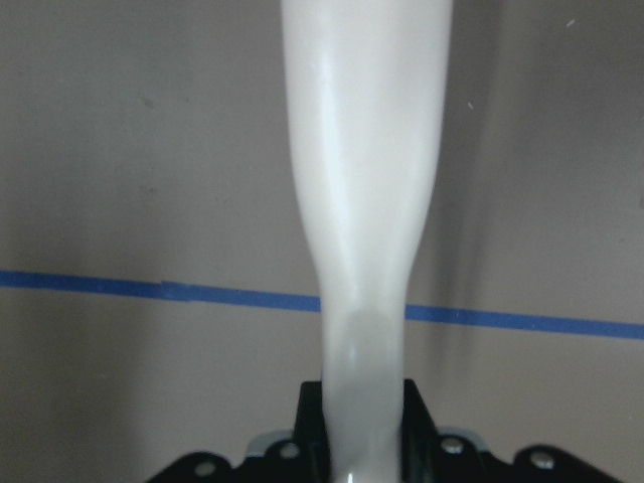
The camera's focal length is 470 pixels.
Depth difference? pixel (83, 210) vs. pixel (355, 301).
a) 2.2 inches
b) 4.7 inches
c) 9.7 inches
b)
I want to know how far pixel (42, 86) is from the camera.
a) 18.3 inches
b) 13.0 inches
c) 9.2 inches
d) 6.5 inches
c)
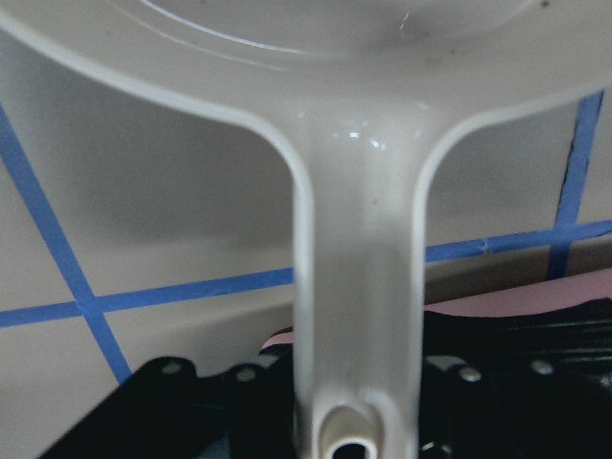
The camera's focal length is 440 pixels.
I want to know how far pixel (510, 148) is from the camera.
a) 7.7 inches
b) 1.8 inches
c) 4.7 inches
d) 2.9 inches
a)
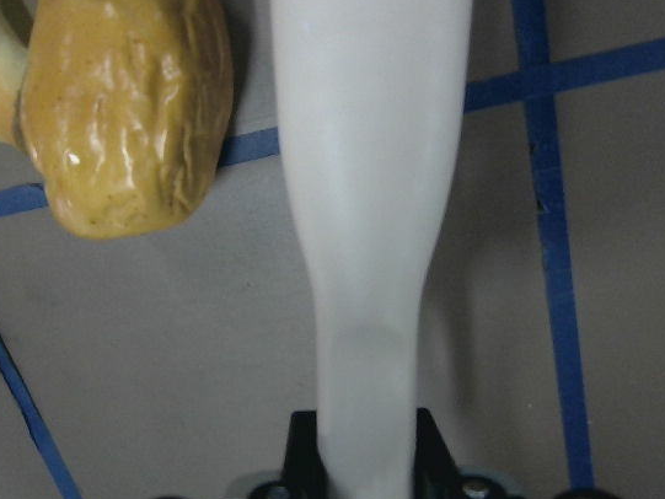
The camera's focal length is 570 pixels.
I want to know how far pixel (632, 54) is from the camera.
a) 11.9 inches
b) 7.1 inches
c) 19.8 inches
b)
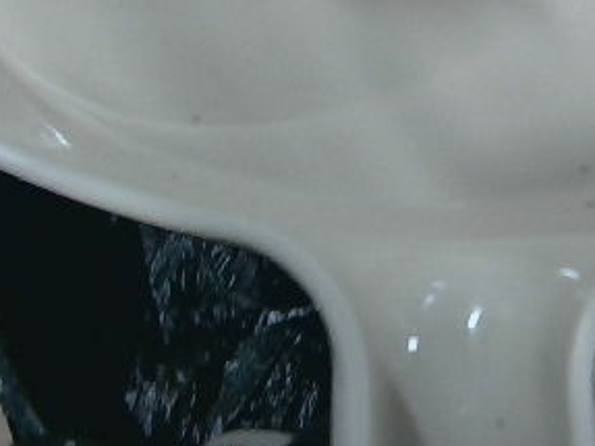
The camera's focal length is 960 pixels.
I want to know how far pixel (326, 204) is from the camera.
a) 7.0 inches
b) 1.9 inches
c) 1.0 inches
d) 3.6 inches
a)
